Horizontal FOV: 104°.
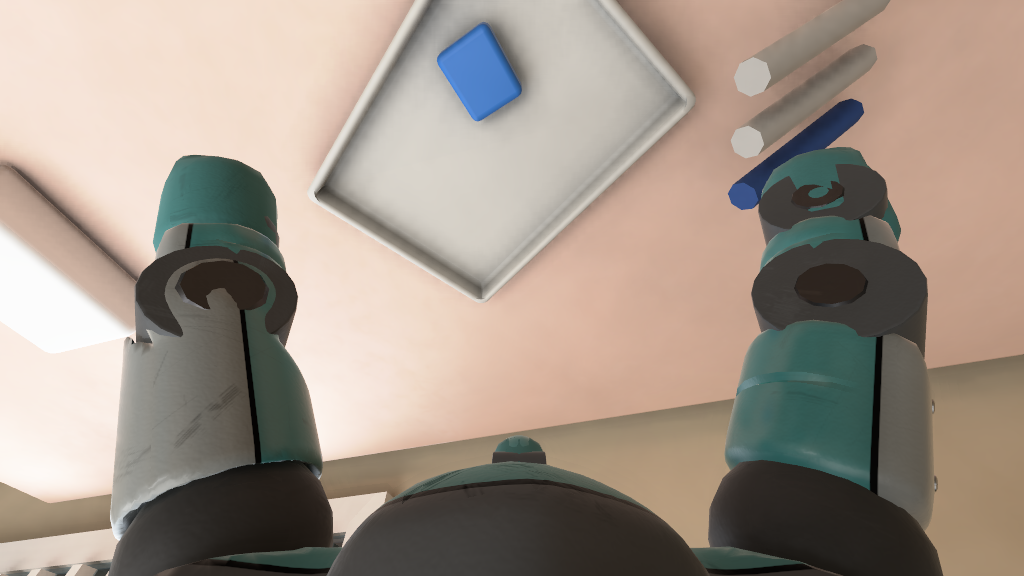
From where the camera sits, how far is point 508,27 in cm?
32.8

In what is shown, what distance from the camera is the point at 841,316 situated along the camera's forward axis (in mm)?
63

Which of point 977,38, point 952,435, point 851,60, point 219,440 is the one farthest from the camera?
point 952,435

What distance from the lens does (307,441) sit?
0.06 metres

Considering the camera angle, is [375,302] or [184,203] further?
[375,302]

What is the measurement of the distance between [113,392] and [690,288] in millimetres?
875

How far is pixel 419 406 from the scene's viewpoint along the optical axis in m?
0.66

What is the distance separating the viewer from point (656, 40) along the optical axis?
33.8 centimetres

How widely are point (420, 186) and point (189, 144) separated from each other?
0.732 feet

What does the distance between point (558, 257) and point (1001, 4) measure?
41.2 cm

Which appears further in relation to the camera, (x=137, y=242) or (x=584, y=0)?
(x=137, y=242)

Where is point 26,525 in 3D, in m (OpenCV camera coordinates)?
(-1.154, 0.564, 0.967)

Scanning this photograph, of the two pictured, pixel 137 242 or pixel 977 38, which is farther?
pixel 137 242

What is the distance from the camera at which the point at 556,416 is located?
0.68 m

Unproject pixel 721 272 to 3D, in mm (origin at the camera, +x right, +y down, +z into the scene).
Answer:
(251, -19, 487)

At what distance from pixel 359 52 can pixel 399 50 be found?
0.05 metres

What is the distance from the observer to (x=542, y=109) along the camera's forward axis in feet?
1.20

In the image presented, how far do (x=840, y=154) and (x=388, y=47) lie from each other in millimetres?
326

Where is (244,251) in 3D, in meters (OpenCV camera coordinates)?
(-0.051, -0.007, 0.077)

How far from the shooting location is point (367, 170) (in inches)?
15.89

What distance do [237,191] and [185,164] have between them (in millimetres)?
14

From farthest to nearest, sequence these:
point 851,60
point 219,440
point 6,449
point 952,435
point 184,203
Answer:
point 6,449, point 952,435, point 851,60, point 184,203, point 219,440

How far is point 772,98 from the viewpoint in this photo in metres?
0.36
